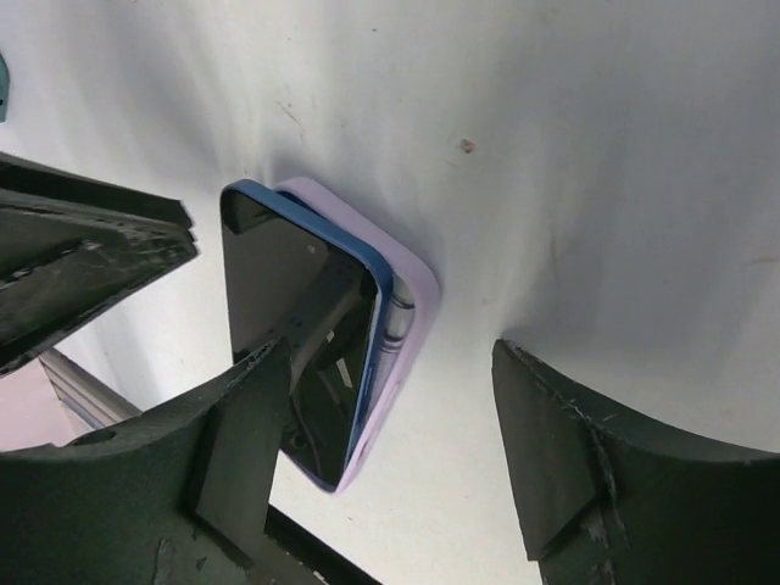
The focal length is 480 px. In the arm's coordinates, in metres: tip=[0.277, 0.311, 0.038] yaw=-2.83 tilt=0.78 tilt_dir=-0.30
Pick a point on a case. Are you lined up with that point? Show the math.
Case: pixel (408, 293)
Where the gripper would land if it went straight down: (424, 316)
Gap right in the picture ~ -0.009 m
Gap up in the picture ~ 0.004 m
Picture right, in the arm's axes = (cos(yaw), sin(yaw)) = (cos(-2.83), sin(-2.83)) = (-0.952, -0.307)
Picture up, in the arm's axes = (-sin(yaw), cos(yaw)) = (0.307, -0.952)
Move = gap right * picture right + gap up * picture up = -0.009 * (-0.952, -0.307) + 0.004 * (0.307, -0.952) = (0.010, -0.001) m
Target = tip + move = (0.277, 0.311) + (0.010, -0.001) = (0.287, 0.310) m
Length of the move = sqrt(0.010**2 + (-0.001)**2) = 0.010 m
Lined up (within 0.02 m)? 0.010 < 0.02, so yes
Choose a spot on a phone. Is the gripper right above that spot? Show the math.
Phone: pixel (287, 280)
Where the gripper would land if it went straight down: (424, 316)
Gap right in the picture ~ -0.050 m
Gap up in the picture ~ 0.006 m
Picture right, in the arm's axes = (cos(yaw), sin(yaw)) = (cos(-2.83), sin(-2.83)) = (-0.952, -0.307)
Picture up, in the arm's axes = (-sin(yaw), cos(yaw)) = (0.307, -0.952)
Move = gap right * picture right + gap up * picture up = -0.050 * (-0.952, -0.307) + 0.006 * (0.307, -0.952) = (0.049, 0.010) m
Target = tip + move = (0.277, 0.311) + (0.049, 0.010) = (0.326, 0.321) m
Length of the move = sqrt(0.049**2 + 0.010**2) = 0.050 m
Lined up (within 0.02 m)? 0.050 >= 0.02, so no
